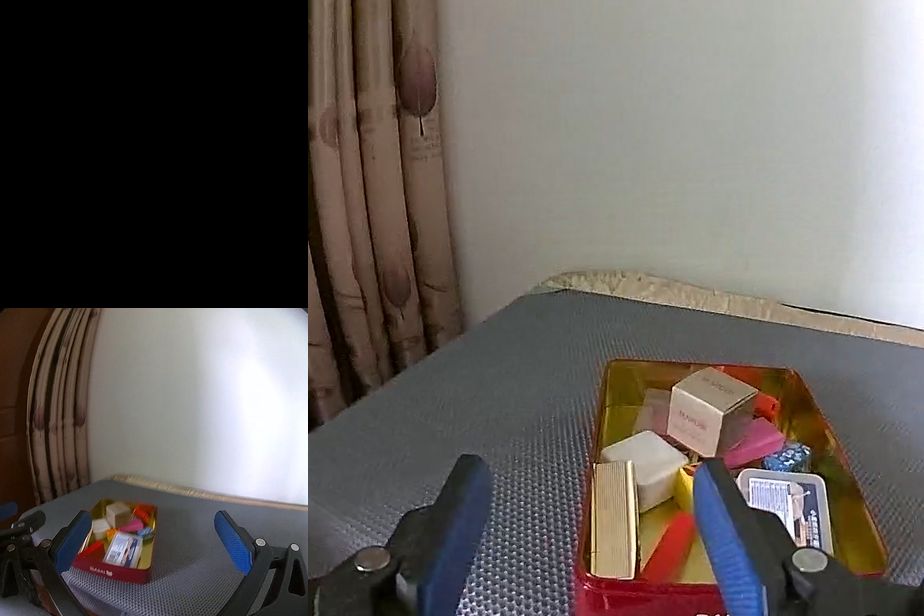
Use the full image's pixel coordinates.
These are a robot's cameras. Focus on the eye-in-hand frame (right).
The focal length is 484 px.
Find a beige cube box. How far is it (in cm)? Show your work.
Location: (709, 410)
Opposite edges: (688, 449), (727, 375)
Size in pixels = √((727 - 688)² + (449 - 375)²) = 84 px
Real size ≈ 5.9 cm
Depth = focal length × real size / size in pixels = 484 × 5.9 / 84 = 34.0 cm
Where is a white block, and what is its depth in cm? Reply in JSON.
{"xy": [650, 472], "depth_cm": 32.0}
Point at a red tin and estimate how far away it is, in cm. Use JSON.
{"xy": [654, 611], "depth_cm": 21.9}
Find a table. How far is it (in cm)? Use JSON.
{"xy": [913, 421], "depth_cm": 40.7}
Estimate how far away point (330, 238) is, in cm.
68.4
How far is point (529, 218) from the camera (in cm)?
83.2
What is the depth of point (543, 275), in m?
0.87
